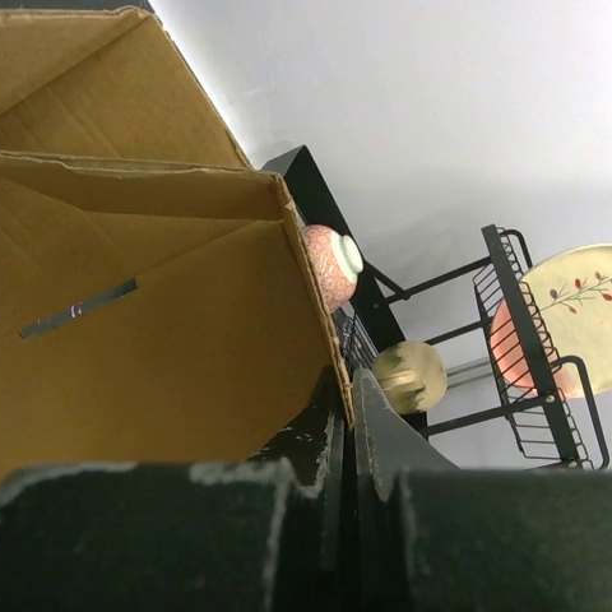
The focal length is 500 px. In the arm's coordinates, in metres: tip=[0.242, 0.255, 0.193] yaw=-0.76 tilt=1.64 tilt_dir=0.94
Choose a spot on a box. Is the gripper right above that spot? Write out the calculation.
Box: at (185, 364)
Where the gripper would land: (153, 449)
Gap right in the image ~ -0.009 m, after correcting for the viewing angle (in raw pixels, the point is right of the landing spot)
Gap up in the image ~ 0.027 m
Image right, in the arm's axes = (cos(yaw), sin(yaw)) = (cos(-0.76), sin(-0.76)) = (0.725, -0.689)
Image up, in the arm's axes = (-sin(yaw), cos(yaw)) = (0.689, 0.725)
Move = gap right * image right + gap up * image up = -0.009 * (0.725, -0.689) + 0.027 * (0.689, 0.725) = (0.012, 0.026) m
Goal = tip + move = (0.242, 0.255) + (0.012, 0.026) = (0.254, 0.281) m
Distance to move = sqrt(0.012**2 + 0.026**2) = 0.029 m
Lined up (within 0.02 m)? 0.029 >= 0.02, so no
